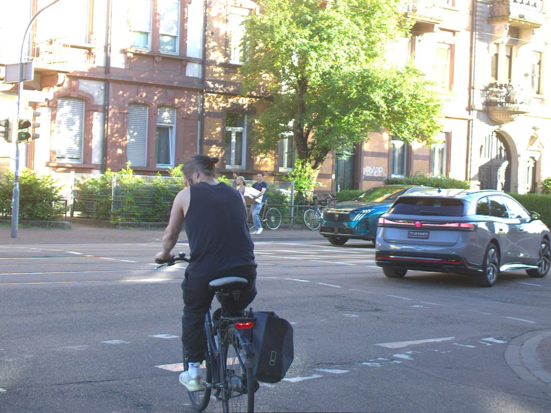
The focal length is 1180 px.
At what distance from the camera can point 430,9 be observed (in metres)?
47.8

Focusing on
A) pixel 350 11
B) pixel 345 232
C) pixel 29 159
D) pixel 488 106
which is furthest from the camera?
pixel 488 106

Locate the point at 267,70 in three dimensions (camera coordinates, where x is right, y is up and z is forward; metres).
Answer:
(-0.27, 4.49, 39.21)

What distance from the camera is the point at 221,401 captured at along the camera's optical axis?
755 cm

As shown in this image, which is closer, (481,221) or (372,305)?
(372,305)

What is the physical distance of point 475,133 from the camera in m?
50.2

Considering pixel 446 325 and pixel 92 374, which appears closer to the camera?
pixel 92 374

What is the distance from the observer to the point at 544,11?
5118cm

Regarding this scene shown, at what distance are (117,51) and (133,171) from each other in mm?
5855

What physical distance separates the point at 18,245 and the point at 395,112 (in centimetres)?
1689

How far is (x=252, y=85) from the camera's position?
3972 cm

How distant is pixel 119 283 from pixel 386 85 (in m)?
21.8

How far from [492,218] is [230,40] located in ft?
76.8

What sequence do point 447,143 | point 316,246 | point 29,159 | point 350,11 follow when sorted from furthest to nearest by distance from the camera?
point 447,143
point 350,11
point 29,159
point 316,246

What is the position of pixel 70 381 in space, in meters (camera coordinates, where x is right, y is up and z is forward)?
(-1.54, -1.31, 8.91)

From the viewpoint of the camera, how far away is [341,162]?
1760 inches

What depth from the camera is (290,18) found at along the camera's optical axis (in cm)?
3637

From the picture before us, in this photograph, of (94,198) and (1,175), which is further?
(94,198)

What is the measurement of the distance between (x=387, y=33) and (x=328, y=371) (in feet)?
96.7

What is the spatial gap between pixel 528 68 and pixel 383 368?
43.6 meters

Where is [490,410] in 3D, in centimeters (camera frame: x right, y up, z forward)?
(160, -151, 876)

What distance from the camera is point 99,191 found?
1346 inches

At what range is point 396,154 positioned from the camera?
4687cm
